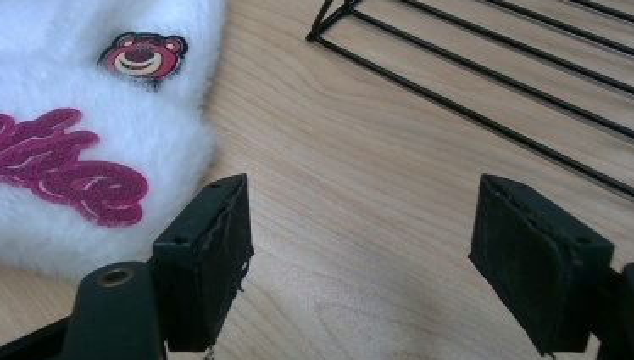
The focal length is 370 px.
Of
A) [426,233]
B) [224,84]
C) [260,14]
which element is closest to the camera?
[426,233]

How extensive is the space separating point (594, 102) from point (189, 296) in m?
0.205

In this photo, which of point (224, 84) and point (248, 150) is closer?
point (248, 150)

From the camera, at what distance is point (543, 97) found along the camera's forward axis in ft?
0.587

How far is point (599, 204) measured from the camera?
0.150 meters

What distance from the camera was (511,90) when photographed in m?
0.184

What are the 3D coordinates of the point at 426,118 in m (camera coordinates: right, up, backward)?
(0.053, 0.030, -0.177)

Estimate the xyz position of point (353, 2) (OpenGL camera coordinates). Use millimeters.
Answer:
(23, 109, -223)

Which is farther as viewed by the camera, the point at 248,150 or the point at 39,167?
the point at 248,150

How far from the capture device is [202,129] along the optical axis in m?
0.159

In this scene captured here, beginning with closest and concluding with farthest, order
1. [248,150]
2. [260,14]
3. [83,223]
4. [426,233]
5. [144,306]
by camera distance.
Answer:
[144,306] → [83,223] → [426,233] → [248,150] → [260,14]

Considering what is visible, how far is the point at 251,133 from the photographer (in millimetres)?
174

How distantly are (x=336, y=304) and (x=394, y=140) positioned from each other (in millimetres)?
79

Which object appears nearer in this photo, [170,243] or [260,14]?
[170,243]

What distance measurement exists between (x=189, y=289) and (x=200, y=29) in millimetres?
166

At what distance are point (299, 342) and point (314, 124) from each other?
0.096 m

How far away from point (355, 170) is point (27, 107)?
0.429 ft

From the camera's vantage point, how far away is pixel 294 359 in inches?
4.89

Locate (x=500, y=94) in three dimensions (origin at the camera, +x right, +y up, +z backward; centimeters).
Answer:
(9.4, 4.4, -18.3)

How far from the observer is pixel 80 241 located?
0.123m

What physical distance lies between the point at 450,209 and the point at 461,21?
0.408 ft

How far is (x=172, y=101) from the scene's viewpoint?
16.1 centimetres

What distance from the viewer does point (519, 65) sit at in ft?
0.632
